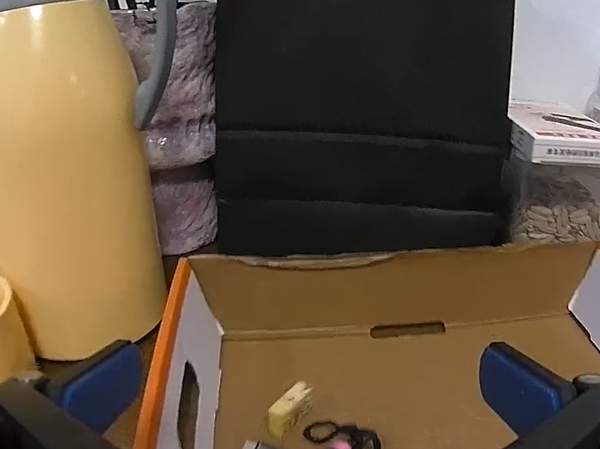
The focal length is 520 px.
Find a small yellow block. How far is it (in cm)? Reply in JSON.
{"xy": [289, 410], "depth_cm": 28.8}
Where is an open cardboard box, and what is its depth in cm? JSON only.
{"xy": [401, 298], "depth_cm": 38.0}
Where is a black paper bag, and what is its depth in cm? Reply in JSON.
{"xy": [367, 76], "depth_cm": 42.3}
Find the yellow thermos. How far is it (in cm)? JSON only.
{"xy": [59, 167], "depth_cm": 30.2}
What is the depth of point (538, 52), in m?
0.500
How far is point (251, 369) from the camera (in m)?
0.351
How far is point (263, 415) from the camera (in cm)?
31.1
